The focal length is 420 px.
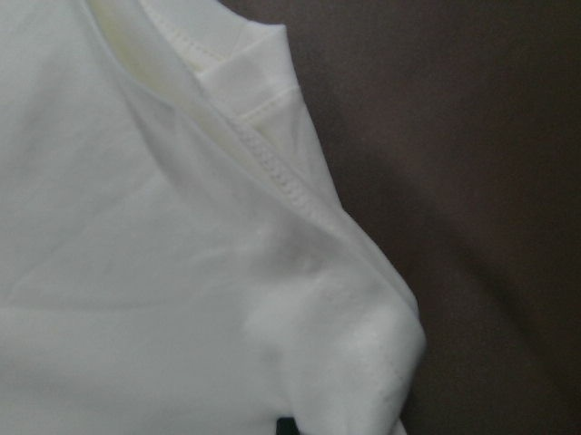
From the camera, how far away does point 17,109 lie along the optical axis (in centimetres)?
14.6

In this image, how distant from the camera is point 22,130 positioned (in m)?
0.147

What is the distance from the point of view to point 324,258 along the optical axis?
5.62 inches

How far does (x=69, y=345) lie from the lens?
0.476ft

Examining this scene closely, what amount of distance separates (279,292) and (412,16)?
0.362ft

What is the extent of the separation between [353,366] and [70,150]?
122 mm

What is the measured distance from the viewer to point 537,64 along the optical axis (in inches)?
5.99

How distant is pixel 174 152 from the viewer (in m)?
0.144

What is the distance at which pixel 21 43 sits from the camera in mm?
146

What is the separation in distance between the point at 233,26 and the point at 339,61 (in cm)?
4.0

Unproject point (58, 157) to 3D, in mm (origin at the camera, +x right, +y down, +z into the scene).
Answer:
(-82, -21, 147)

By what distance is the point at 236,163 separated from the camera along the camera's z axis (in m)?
0.142

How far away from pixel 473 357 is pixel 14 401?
0.160m

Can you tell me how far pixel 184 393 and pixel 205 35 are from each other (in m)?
0.126

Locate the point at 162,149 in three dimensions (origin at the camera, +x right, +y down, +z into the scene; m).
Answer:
(-0.045, -0.023, 0.145)

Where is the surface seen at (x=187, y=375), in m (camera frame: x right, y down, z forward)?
(-0.035, 0.054, 0.143)

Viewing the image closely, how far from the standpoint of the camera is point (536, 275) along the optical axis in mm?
150

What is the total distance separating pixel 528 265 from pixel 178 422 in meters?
0.135
